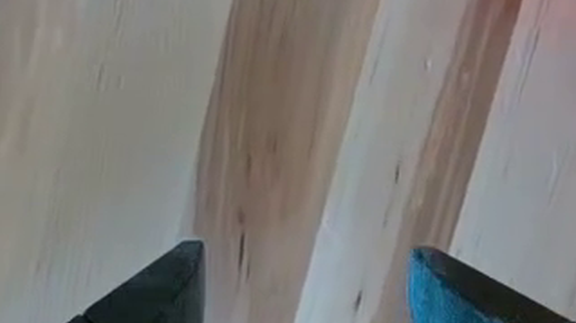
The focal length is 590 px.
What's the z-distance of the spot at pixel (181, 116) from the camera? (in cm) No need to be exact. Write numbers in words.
Eighteen centimetres
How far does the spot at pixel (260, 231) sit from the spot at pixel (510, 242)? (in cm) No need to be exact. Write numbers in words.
Eight centimetres
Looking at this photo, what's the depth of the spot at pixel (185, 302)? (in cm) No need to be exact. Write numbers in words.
Nine centimetres
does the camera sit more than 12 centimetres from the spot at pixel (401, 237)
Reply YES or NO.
YES
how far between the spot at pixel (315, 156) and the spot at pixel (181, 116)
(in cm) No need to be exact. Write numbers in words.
Four centimetres
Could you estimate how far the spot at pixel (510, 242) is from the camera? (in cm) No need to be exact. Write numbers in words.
Twenty centimetres
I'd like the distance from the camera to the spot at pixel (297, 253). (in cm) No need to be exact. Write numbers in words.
Nineteen centimetres
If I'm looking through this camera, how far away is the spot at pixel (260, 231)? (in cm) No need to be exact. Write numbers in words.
Nineteen centimetres
